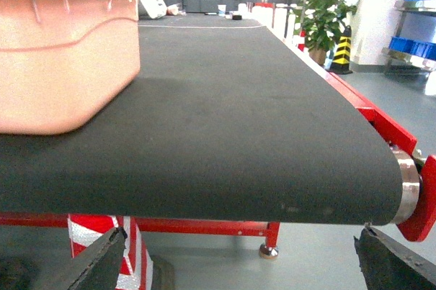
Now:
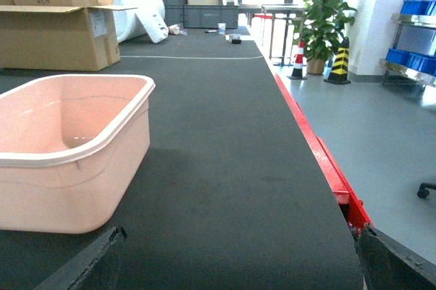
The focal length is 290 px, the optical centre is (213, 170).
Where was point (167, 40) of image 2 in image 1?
[165, 18]
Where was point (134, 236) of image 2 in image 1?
[114, 138]
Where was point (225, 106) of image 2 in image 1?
[225, 53]
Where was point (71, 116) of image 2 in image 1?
hidden
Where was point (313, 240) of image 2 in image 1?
[337, 142]
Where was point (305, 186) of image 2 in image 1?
[321, 103]
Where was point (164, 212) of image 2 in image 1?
[153, 120]
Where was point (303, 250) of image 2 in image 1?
[325, 151]
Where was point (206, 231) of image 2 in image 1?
[204, 134]
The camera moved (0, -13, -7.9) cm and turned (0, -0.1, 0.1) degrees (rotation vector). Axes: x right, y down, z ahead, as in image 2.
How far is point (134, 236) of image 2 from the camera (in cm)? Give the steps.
Same point in image 1: (114, 138)
Lens distortion: small
Corrected for the turn = (114, 138) rotated by (0, 0.1, -0.1) degrees = (115, 138)
Parallax in y = 138 - 236 = -98 px
Pixels from centre = 138 - 170 = -32 px
Depth = (focal length * move down - pixels from centre * move ahead) / parallax = (290 * (-13) - (-32) * (-7.9)) / (-98) = (-3770 - 252.8) / (-98) = -4022.8 / (-98) = 41.0 cm
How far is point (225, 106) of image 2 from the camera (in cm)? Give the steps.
Same point in image 1: (225, 53)
Lens distortion: small
Corrected for the turn = (225, 53) rotated by (0, 0.1, -0.1) degrees = (225, 53)
Parallax in y = 53 - 106 = -53 px
Pixels from centre = 53 - 170 = -117 px
Depth = (focal length * move down - pixels from centre * move ahead) / parallax = (290 * (-13) - (-117) * (-7.9)) / (-53) = (-3770 - 924.3) / (-53) = -4694.3 / (-53) = 88.6 cm
